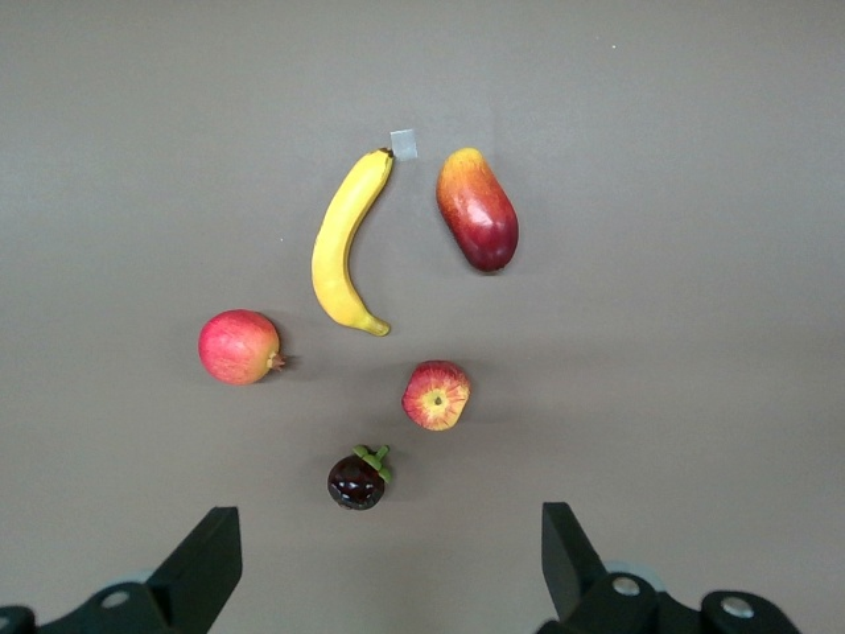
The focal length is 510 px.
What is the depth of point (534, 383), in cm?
56.0
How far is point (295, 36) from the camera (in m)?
0.51
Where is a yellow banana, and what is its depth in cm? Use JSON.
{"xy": [362, 185], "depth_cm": 50.2}
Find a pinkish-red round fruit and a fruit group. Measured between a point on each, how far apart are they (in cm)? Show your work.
Pinkish-red round fruit: at (239, 344), depth ≈ 49.8 cm
Fruit group: at (473, 204), depth ≈ 47.8 cm
Offset across the image ≈ 26.1 cm
Depth offset = 49.8 - 47.8 = 2.0 cm
Straight-line distance = sqrt(offset across the image^2 + depth offset^2) = sqrt(26.1^2 + 2.0^2) = 26.2 cm
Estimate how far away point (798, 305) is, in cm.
53.5
